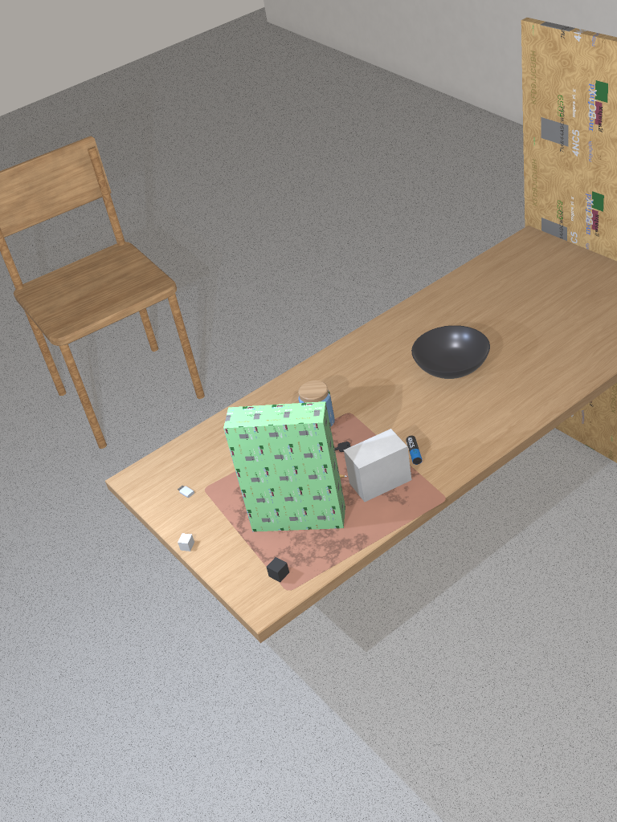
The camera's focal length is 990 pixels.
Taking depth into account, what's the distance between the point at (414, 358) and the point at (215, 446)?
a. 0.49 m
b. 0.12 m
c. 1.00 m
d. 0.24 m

a

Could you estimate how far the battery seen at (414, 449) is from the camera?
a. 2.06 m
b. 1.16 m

a

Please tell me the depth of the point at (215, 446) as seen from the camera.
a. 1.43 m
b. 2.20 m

b

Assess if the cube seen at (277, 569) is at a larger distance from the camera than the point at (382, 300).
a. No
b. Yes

a

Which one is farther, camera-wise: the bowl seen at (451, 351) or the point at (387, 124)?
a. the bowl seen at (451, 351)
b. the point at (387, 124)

b

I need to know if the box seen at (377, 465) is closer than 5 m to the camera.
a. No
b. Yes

b

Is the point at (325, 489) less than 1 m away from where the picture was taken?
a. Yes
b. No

b

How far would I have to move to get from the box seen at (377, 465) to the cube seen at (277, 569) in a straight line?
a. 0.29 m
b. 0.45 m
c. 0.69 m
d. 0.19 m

a

